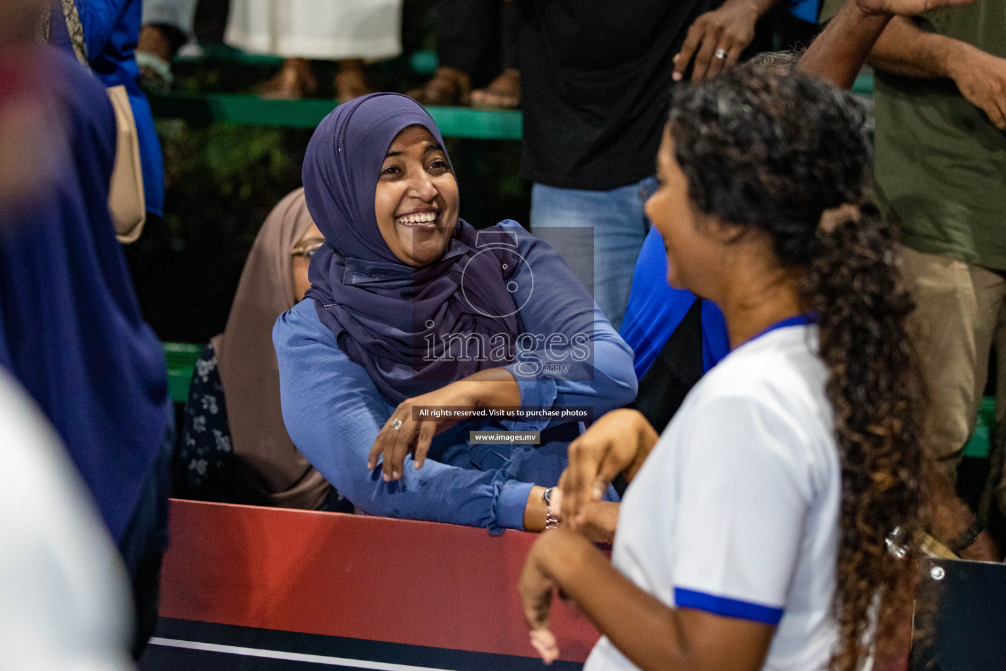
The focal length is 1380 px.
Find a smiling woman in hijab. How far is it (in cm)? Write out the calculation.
Position in the image: (433, 335)
Endpoints: (339, 105), (517, 528)
Span in pixels = √((517 - 339)² + (528 - 105)²) = 459 px
Actual span ≈ 72.6 cm
Distance = focal length · actual span / span in pixels = 1380 · 72.6 / 459 = 218.3 cm
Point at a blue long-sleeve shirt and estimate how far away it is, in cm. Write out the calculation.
Position in the image: (454, 466)
Endpoints: (297, 445), (632, 360)
Span in pixels = √((632 - 297)² + (445 - 360)²) = 346 px
Actual span ≈ 54.8 cm
Distance = focal length · actual span / span in pixels = 1380 · 54.8 / 346 = 218.6 cm
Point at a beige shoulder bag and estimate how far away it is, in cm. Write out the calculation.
Position in the image: (127, 172)
Endpoints: (121, 86), (129, 242)
Span in pixels = √((129 - 121)² + (242 - 86)²) = 156 px
Actual span ≈ 30.0 cm
Distance = focal length · actual span / span in pixels = 1380 · 30.0 / 156 = 265.4 cm
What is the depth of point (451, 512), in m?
2.193
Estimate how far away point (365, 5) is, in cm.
320.5
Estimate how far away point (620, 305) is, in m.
2.309
